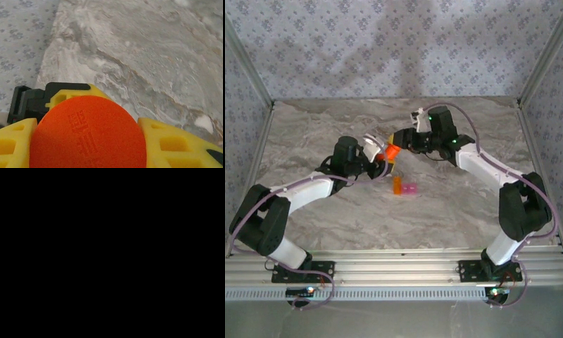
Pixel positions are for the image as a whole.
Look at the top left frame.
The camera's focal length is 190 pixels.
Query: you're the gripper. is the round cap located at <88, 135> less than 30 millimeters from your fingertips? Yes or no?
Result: yes
